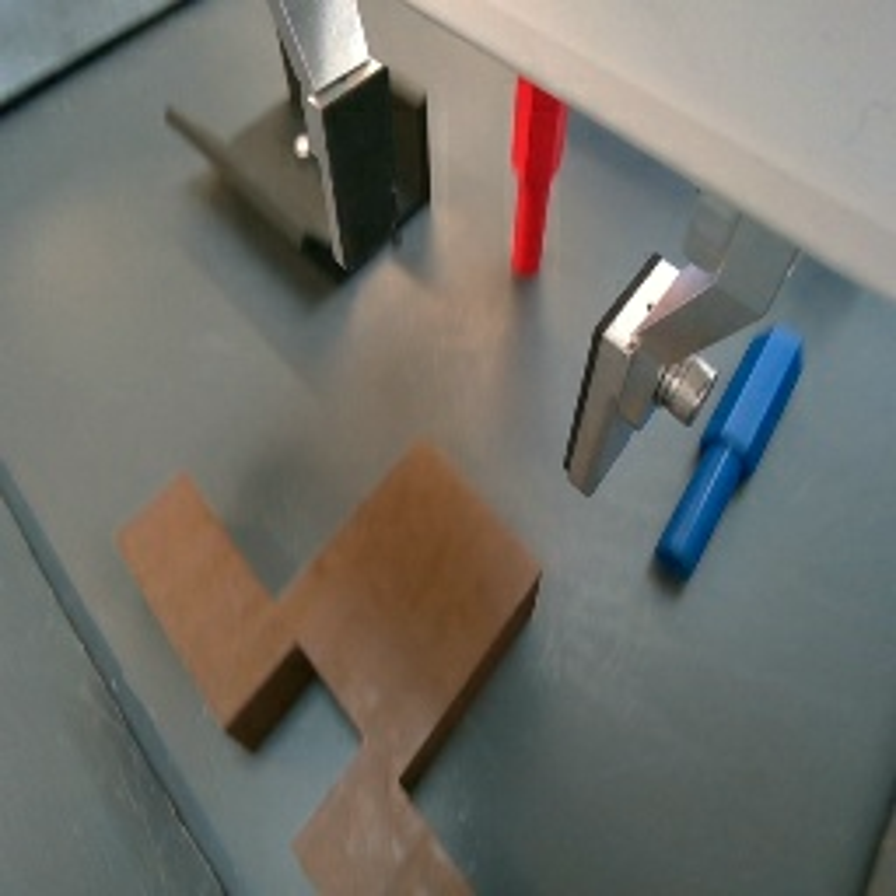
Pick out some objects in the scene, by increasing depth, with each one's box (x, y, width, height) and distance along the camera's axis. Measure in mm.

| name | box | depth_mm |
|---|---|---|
| brown wooden block | [122, 444, 417, 452] | 184 |
| red plastic peg | [511, 77, 56, 199] | 227 |
| blue plastic peg | [654, 326, 148, 255] | 228 |

